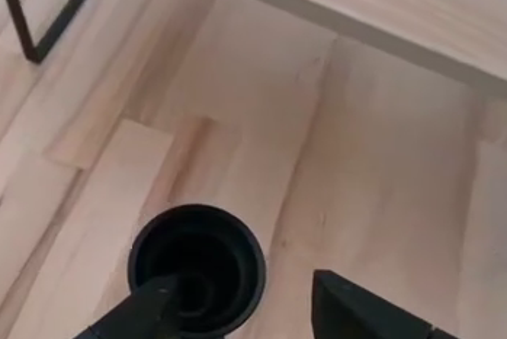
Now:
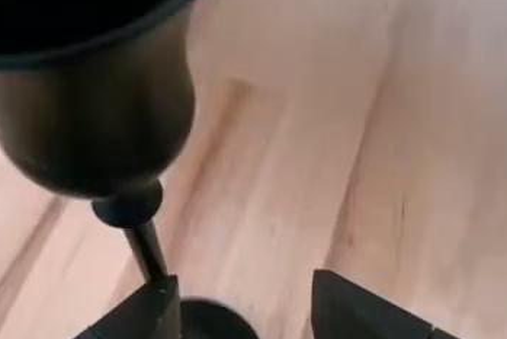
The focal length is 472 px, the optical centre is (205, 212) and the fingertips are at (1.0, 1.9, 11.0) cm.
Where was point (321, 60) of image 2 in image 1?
[268, 102]
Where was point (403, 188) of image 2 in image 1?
[323, 205]
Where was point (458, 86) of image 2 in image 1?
[366, 129]
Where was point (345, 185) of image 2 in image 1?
[280, 203]
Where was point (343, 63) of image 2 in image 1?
[284, 106]
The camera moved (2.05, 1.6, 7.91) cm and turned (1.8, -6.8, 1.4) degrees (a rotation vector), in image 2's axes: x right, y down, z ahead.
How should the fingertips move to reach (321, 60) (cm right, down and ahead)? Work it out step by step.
Match in image 1: (268, 102)
Lens distortion: small
Corrected for the turn = (268, 102) rotated by (-1.8, 6.8, -1.4) degrees = (323, 113)
Disparity in y = 113 − 60 = 53 px
Pixels from centre = 113 − 212 = -99 px
Depth = (focal length × move down − pixels from centre × move ahead) ÷ disparity = (472 × 1.6 − (-99) × 7.91) ÷ 53 = (755.2 − (-783.09)) ÷ 53 = 1538.29 ÷ 53 = 29.0 cm
Right of the camera = (x − centre x) × depth ÷ focal length = (321 − 205) × 29.0 ÷ 472 = 7.1 cm
Down from the camera = (y − centre y) × depth ÷ focal length = (60 − 212) × 29.0 ÷ 472 = -9.3 cm
From the fingertips = (right, down, depth) − fingertips = (7.1, -9.3, 29.0) − (1.0, 1.9, 11.0) = (6.1, -11.2, 18.0) cm
Is that point where the fingertips would close? no
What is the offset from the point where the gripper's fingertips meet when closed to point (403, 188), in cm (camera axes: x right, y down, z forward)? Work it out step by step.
Match in image 1: (323, 205)
Lens distortion: small
Corrected for the turn = (323, 205) rotated by (-1.8, 6.8, -1.4) degrees = (385, 216)
Disparity in y = 216 − 188 = 28 px
Pixels from centre = 216 − 212 = 4 px
Depth = (focal length × move down − pixels from centre × move ahead) ÷ disparity = (472 × 1.6 − 4 × 7.91) ÷ 28 = (755.2 − 31.64) ÷ 28 = 723.56 ÷ 28 = 25.8 cm
Right of the camera = (x − centre x) × depth ÷ focal length = (403 − 205) × 25.8 ÷ 472 = 10.8 cm
Down from the camera = (y − centre y) × depth ÷ focal length = (188 − 212) × 25.8 ÷ 472 = -1.3 cm
From the fingertips = (right, down, depth) − fingertips = (10.8, -1.3, 25.8) − (1.0, 1.9, 11.0) = (9.8, -3.2, 14.8) cm
Is that point where the fingertips would close? no
